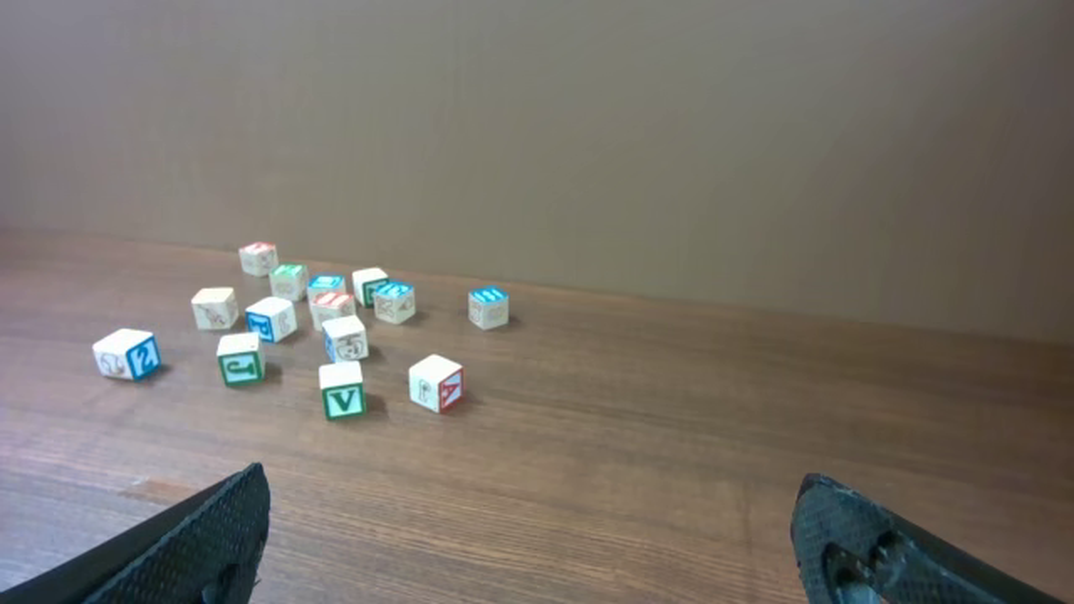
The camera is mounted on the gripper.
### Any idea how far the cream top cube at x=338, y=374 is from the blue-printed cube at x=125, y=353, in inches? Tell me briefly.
Just about 7.1 inches.

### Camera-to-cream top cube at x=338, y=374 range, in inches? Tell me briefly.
The depth is 15.7 inches.

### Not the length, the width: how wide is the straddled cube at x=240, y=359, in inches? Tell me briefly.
Approximately 1.3 inches.

